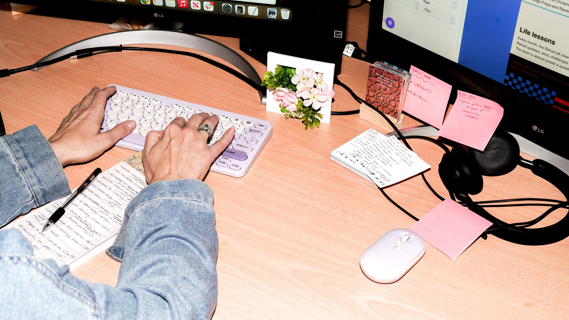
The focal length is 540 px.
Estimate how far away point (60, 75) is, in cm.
100.1
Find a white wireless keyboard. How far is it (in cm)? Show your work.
Location: (174, 108)
Edges: (107, 105), (263, 145)
Apparent size = √((263 − 107)² + (145 − 105)²) = 161 px
Actual size ≈ 25.4 cm
Distance from the camera = focal length × actual size ÷ apparent size = 540 × 25.4 ÷ 161 = 85.2 cm
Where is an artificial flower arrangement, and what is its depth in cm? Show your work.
Location: (299, 93)
Edges: (267, 71), (321, 114)
Apparent size = √((321 − 267)² + (114 − 71)²) = 69 px
Actual size ≈ 11.2 cm
Distance from the camera = focal length × actual size ÷ apparent size = 540 × 11.2 ÷ 69 = 87.7 cm
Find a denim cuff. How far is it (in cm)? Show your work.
Location: (164, 196)
Edges: (105, 250), (198, 180)
Apparent size = √((198 − 105)² + (250 − 180)²) = 116 px
Actual size ≈ 14.7 cm
Distance from the camera = focal length × actual size ÷ apparent size = 540 × 14.7 ÷ 116 = 68.4 cm
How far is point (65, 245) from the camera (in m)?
0.674
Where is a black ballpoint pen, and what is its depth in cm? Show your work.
Location: (70, 200)
Edges: (41, 231), (100, 168)
Apparent size = √((100 − 41)² + (231 − 168)²) = 86 px
Actual size ≈ 11.5 cm
Distance from the camera = focal length × actual size ÷ apparent size = 540 × 11.5 ÷ 86 = 72.2 cm
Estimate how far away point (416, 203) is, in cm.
75.8
